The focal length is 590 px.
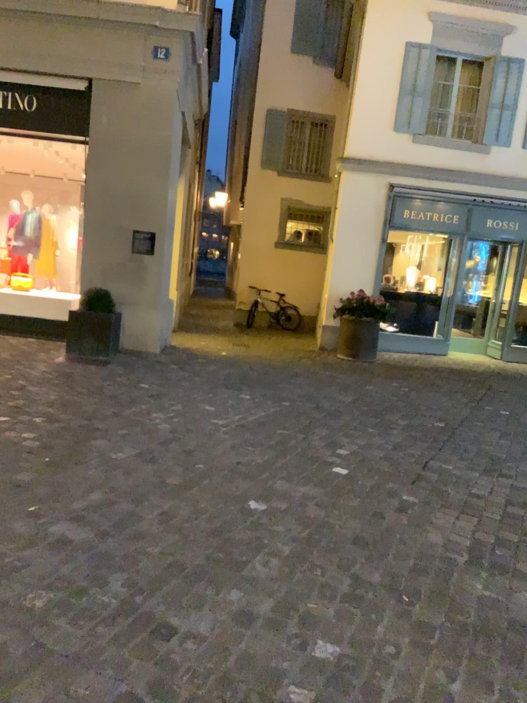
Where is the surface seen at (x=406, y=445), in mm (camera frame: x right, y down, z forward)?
(1096, 771, 4465)

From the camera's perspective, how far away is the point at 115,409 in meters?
4.52

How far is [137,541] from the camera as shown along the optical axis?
2.59 m

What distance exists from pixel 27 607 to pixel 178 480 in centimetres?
128

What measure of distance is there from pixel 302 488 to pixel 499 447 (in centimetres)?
203

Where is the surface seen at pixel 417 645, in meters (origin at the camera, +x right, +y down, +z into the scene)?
(0.55, 1.07, 2.08)

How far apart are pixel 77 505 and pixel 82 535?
316 millimetres

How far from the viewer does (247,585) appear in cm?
234

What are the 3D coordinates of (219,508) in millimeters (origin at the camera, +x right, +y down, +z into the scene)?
(-221, 846, 3016)

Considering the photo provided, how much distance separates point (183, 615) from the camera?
2109 millimetres

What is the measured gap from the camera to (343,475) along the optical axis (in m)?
3.67

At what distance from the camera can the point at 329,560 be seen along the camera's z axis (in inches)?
102

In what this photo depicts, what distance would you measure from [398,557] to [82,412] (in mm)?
2637

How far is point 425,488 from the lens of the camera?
3.57m

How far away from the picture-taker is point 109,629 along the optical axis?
200 cm

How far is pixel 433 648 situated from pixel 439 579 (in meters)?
0.48

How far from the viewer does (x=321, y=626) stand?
6.98 ft
